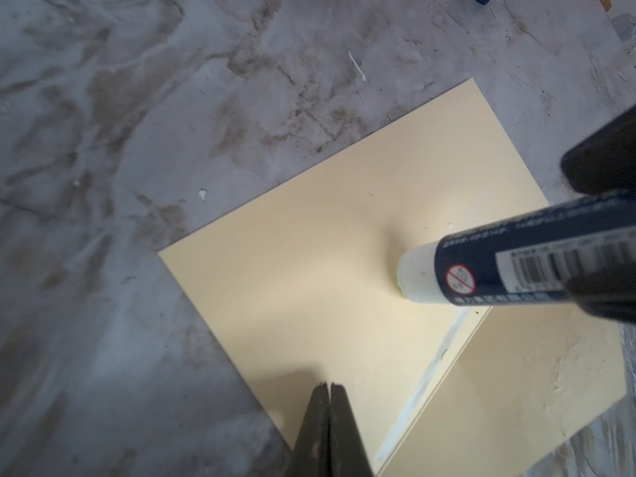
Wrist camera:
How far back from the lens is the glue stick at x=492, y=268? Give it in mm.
It's 75 millimetres away.
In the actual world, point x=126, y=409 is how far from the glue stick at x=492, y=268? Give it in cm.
It comes to 11.4 centimetres.
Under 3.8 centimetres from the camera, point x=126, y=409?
no
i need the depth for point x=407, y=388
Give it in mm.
Close to 111 millimetres.
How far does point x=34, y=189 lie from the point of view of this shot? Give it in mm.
About 87 millimetres from the camera.
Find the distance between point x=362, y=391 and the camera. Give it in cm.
That's 10.4 centimetres.
